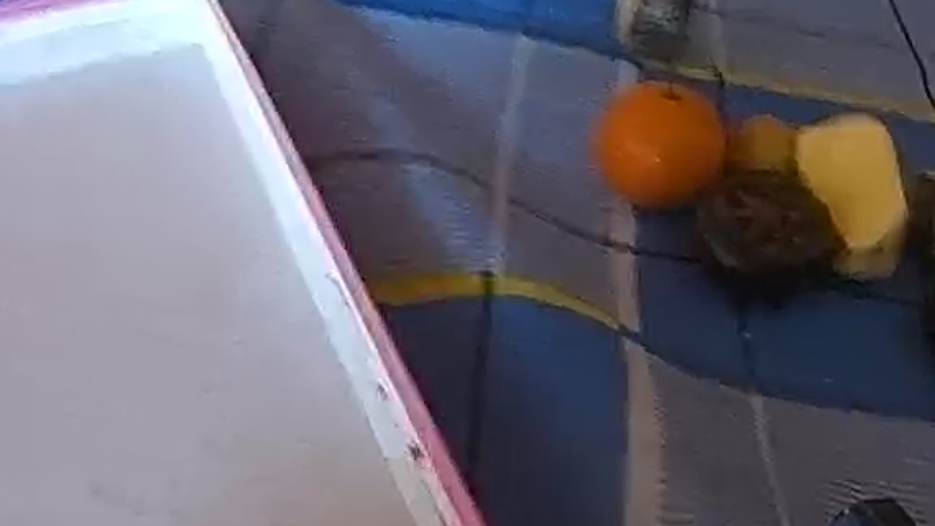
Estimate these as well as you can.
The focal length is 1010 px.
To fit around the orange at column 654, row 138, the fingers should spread 4 cm.
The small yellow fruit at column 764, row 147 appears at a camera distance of 31 cm.
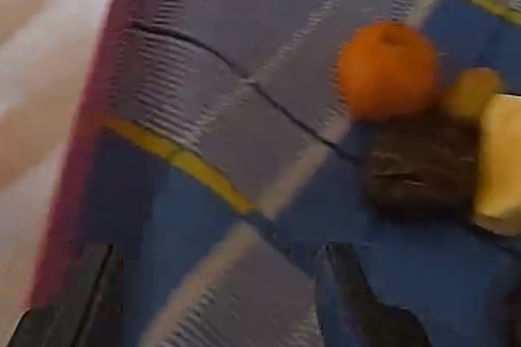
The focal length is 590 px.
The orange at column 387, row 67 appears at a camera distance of 22 cm.
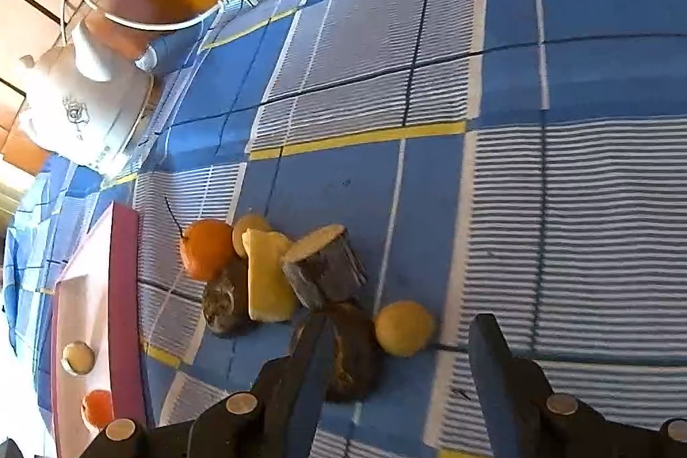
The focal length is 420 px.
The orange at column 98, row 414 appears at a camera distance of 23 cm.
